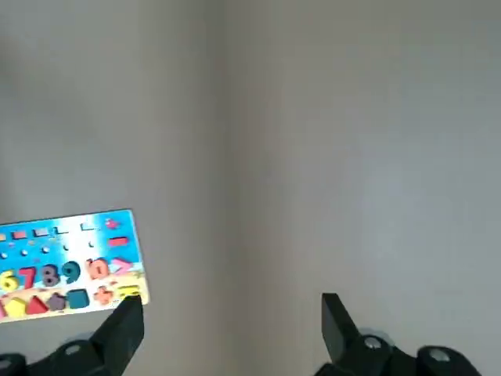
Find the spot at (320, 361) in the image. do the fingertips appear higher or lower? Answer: Higher
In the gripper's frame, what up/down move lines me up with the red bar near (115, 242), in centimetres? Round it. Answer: Down 8 centimeters
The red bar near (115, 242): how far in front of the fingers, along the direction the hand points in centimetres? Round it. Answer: 37 centimeters
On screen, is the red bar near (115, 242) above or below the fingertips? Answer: Above
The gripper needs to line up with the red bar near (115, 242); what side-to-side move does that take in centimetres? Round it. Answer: Left 23 centimeters
